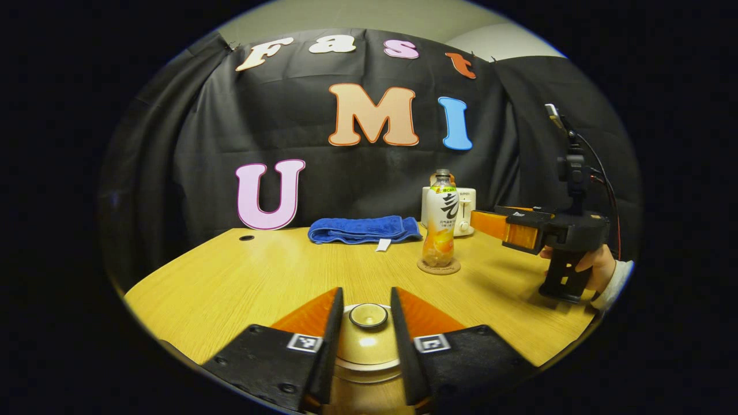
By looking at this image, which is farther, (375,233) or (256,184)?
(256,184)

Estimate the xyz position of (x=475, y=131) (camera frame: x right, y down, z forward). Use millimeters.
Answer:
(547, -457, 747)

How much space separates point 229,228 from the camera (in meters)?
0.643

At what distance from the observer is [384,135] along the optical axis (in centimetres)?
67.7

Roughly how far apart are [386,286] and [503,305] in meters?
0.197

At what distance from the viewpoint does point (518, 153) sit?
2.635 feet

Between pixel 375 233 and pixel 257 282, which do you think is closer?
pixel 257 282

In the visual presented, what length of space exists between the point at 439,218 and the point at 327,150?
1.749 feet

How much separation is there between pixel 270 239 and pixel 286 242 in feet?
0.234

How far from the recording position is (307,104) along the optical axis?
60.7 centimetres

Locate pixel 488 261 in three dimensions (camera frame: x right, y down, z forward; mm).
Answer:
(273, 133, 344)

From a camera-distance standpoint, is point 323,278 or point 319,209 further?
point 319,209

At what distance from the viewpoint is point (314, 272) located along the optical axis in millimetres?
324

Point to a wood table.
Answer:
(243,276)

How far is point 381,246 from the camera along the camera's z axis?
18.56 inches

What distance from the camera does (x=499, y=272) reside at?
0.286 m

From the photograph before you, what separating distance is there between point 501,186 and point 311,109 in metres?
1.040

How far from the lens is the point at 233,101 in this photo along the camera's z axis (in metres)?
0.556
